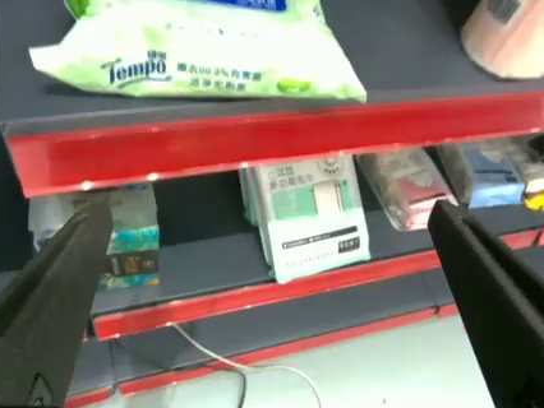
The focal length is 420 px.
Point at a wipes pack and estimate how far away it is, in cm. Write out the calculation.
Position in the image: (199, 49)
Edges: (51, 45), (341, 50)
Span in pixels = sqrt((341 - 51)**2 + (50 - 45)**2) = 290 px
Real span ~ 17.4 cm
Distance from the camera = focal length * real span / span in pixels = 420 * 17.4 / 290 = 25.2 cm
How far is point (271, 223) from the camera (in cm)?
65.9
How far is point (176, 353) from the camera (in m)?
0.99
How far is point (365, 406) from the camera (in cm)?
110.2
